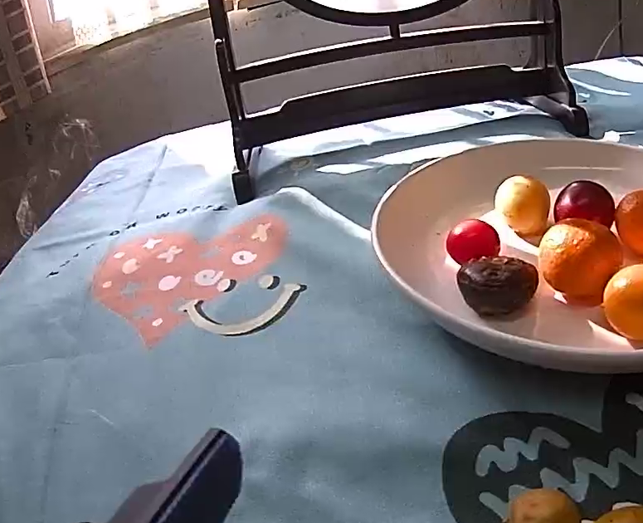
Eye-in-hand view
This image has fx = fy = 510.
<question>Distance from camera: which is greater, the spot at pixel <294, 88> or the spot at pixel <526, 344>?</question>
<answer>spot at pixel <294, 88></answer>
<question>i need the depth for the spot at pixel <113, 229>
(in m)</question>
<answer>0.456</answer>
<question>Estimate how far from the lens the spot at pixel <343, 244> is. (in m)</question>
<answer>0.352</answer>
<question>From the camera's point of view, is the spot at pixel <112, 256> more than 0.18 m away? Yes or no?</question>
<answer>yes</answer>
